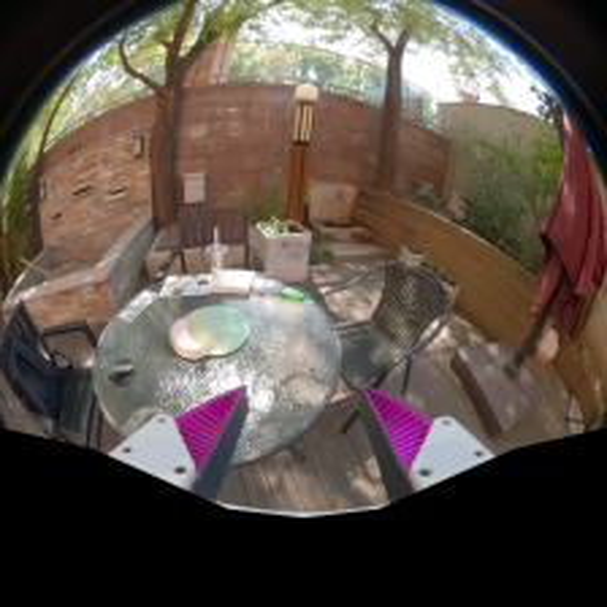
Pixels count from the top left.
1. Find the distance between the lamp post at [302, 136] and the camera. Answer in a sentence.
The depth of the lamp post at [302, 136] is 2.02 m.
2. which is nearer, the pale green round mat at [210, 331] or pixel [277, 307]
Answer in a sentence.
Measured from the camera, the closer of the pale green round mat at [210, 331] and pixel [277, 307] is the pale green round mat at [210, 331].
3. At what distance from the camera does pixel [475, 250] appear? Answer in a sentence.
Looking through the camera, pixel [475, 250] is about 1.98 m away.
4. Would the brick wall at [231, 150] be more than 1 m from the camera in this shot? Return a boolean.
true
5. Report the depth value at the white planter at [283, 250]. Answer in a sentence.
Relative to the camera, the white planter at [283, 250] sits at a depth of 2.11 m.
